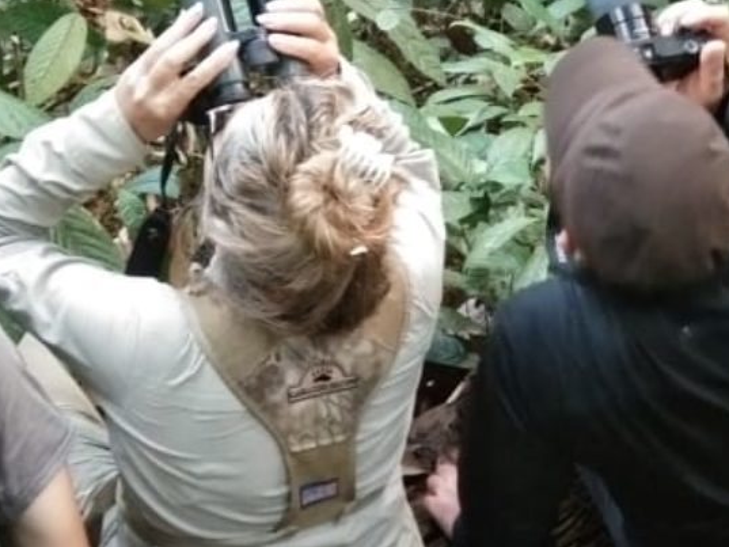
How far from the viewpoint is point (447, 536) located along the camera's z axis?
2563 mm

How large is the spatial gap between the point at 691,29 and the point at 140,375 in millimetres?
1102

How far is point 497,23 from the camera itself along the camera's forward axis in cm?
382

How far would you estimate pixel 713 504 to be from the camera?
2.25 meters

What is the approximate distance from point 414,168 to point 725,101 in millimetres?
577

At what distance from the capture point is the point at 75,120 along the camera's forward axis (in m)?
1.93

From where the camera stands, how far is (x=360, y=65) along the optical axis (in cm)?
262

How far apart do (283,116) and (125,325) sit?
1.12ft

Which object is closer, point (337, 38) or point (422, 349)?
point (422, 349)

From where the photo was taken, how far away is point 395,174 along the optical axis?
2.07 metres

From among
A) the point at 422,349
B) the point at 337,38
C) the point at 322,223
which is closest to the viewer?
the point at 322,223

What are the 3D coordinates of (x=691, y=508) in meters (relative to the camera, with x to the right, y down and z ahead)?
(0.52, 0.37, 2.27)

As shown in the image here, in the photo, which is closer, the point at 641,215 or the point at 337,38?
the point at 641,215

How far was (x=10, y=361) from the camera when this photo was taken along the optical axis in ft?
5.59

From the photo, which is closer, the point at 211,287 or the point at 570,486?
the point at 211,287

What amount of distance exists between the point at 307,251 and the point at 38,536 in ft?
1.57

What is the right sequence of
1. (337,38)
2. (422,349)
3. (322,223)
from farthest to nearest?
(337,38) > (422,349) > (322,223)

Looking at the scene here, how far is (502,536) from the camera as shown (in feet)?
7.76

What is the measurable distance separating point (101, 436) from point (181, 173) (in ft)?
1.50

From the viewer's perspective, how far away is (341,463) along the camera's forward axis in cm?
200

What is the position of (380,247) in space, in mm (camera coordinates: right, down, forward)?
(21, -33, 1804)

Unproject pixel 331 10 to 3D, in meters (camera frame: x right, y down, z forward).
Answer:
(-0.06, -0.48, 2.59)

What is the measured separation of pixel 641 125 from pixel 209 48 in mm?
603
